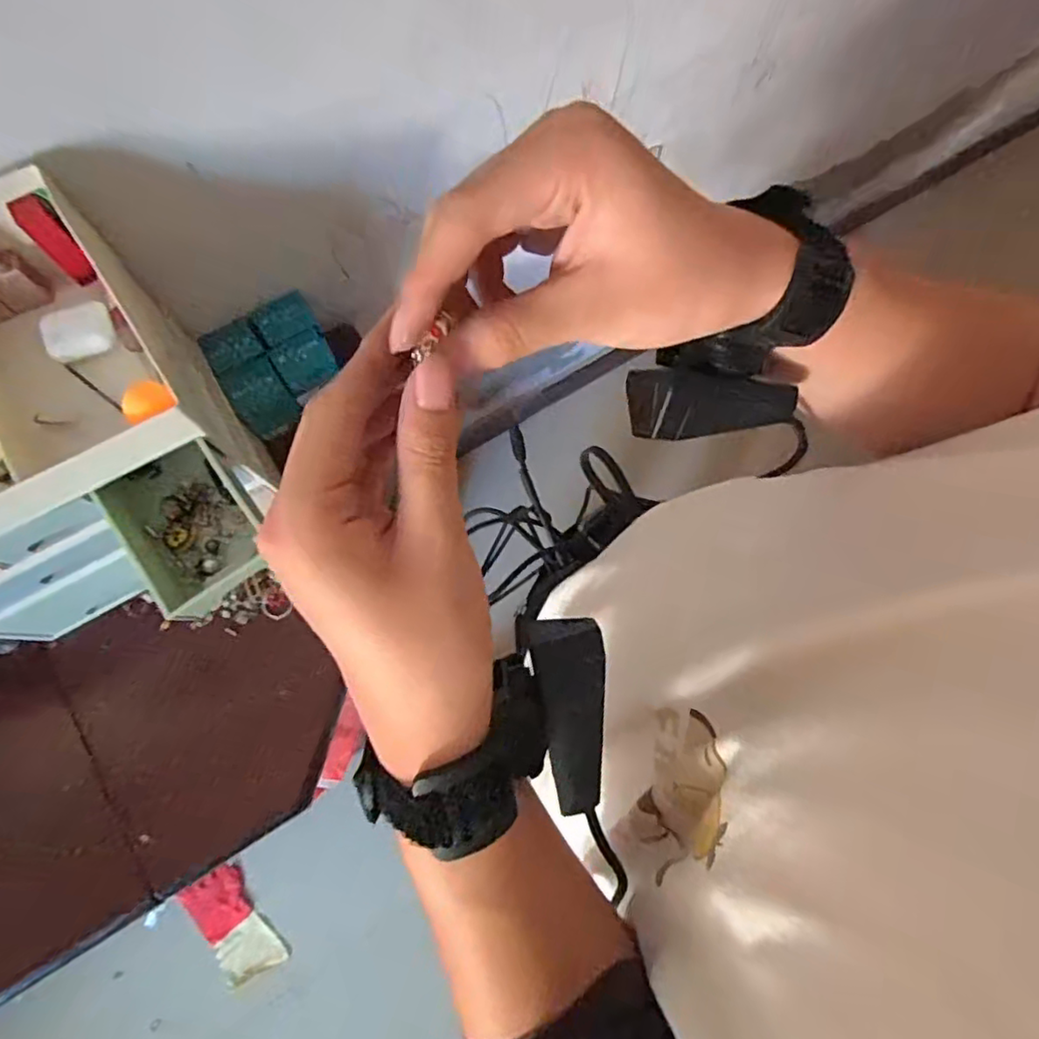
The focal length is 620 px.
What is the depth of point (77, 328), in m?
0.485
